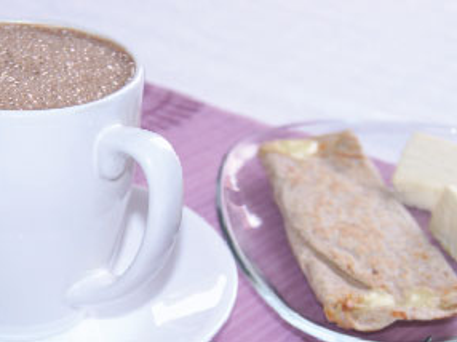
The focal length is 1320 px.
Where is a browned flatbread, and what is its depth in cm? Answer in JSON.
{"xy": [357, 237], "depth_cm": 51.1}
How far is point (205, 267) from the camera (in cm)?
47.8
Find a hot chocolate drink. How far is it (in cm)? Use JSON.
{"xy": [18, 66], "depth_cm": 44.0}
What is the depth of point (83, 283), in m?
0.454
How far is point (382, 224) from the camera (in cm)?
52.4
